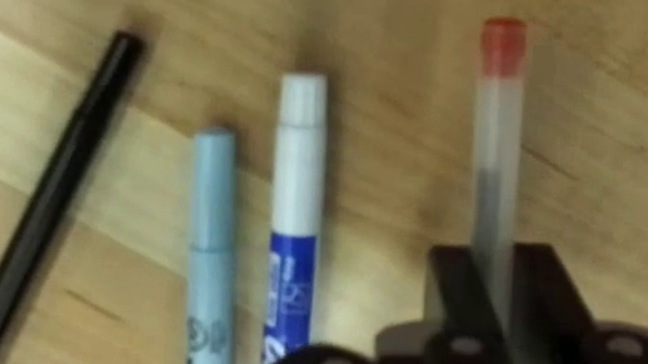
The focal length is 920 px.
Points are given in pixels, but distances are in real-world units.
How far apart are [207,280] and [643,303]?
0.09 meters

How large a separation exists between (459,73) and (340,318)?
57 mm

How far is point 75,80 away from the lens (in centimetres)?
18.1

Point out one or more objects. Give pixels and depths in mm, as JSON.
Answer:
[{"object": "blue-and-white marker", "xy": [294, 204], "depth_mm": 176}, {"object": "light teal pen", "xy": [212, 265], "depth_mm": 179}, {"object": "red pen", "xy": [499, 128], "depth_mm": 168}]

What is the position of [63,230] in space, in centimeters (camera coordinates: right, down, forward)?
(-5.3, 1.0, 18.8)

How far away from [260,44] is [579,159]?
0.07 m

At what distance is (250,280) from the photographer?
190mm

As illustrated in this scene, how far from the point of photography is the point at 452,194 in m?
0.19

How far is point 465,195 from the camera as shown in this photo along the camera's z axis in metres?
0.19

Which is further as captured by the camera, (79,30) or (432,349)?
(79,30)

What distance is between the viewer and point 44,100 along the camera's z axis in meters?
0.18

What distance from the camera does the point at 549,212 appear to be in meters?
0.19

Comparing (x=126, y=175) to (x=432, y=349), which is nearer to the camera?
(x=432, y=349)

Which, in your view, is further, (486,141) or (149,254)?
(149,254)

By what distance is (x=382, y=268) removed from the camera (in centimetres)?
19.1

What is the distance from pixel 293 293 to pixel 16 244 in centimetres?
5.6

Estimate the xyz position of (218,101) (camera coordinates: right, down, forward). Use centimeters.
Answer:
(-2.1, -1.6, 18.2)

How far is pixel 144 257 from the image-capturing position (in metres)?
0.19
